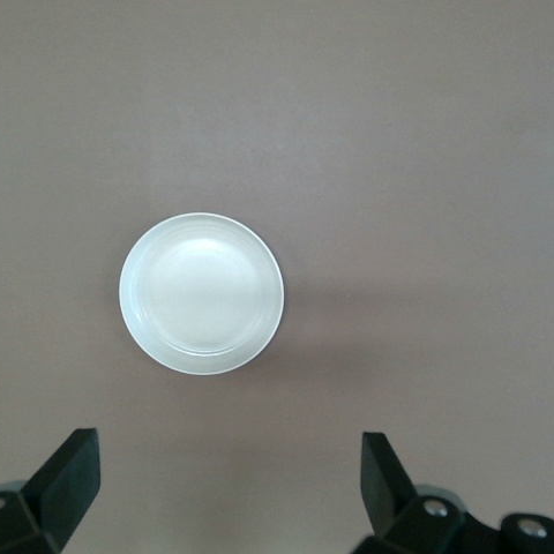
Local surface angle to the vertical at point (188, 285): 89°
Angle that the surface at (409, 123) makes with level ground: 0°
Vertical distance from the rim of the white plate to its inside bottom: 1.9cm
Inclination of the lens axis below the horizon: 82°
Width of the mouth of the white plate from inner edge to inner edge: 18.6cm
